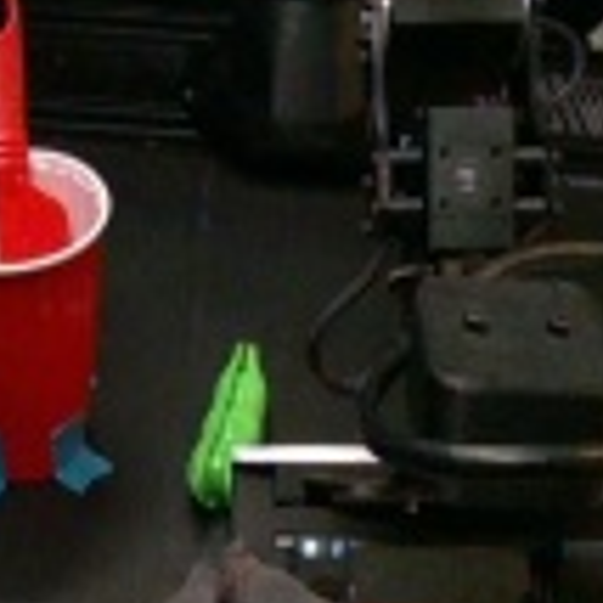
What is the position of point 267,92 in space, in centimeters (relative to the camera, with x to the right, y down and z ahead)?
(-2.9, -12.4, 73.3)

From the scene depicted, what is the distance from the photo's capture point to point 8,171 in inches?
18.58

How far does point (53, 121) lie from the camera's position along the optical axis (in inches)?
30.62

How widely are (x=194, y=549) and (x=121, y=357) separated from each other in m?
0.143

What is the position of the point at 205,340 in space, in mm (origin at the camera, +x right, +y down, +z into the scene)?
(-65, 20, 595)

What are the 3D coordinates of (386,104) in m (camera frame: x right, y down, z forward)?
(0.031, -0.056, 0.355)

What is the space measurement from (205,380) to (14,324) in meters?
0.161

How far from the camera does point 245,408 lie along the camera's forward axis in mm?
503

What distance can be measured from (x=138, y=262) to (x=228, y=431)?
0.628 feet

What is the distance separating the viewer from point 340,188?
0.742 meters

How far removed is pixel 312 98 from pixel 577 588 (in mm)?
495

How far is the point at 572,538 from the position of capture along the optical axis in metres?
0.283

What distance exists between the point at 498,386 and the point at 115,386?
0.359 m

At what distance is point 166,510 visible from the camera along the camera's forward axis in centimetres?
48.6

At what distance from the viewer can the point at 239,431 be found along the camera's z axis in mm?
493

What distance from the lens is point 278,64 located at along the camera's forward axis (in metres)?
0.730

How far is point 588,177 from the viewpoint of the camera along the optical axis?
2.599 feet

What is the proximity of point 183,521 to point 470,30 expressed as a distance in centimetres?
25.1
